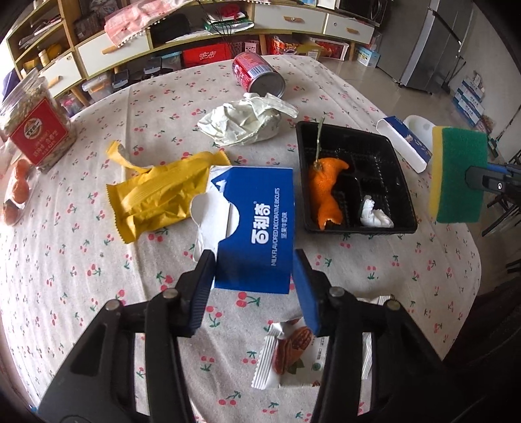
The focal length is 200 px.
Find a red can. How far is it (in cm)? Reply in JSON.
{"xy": [256, 75], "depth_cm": 20.4}
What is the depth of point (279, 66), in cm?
30.1
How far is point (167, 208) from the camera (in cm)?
15.6
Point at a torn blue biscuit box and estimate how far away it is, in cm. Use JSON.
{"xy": [243, 216], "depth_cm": 13.2}
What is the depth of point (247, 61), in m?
0.219
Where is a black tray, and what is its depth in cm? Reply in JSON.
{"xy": [359, 147], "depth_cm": 19.6}
